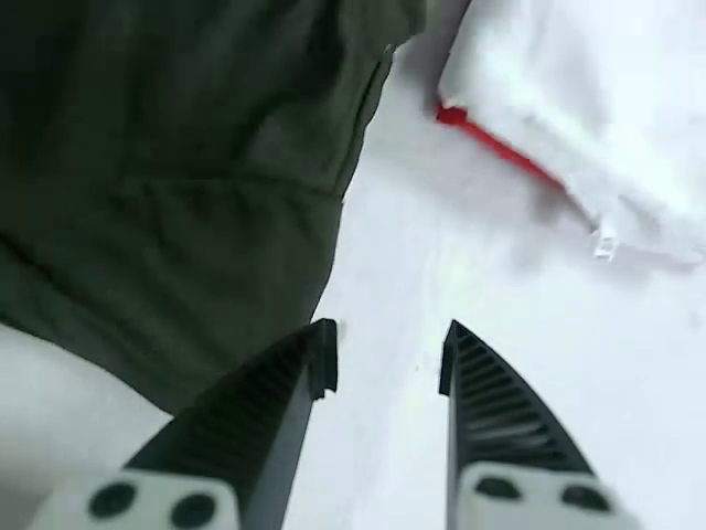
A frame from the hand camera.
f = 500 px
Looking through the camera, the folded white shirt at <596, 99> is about 0.175 m away.
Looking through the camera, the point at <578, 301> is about 0.235 m away.
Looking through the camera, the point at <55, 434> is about 0.199 m away.
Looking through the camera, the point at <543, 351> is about 0.234 m away.
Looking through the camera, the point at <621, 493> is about 0.248 m away.
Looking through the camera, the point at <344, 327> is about 0.216 m away.
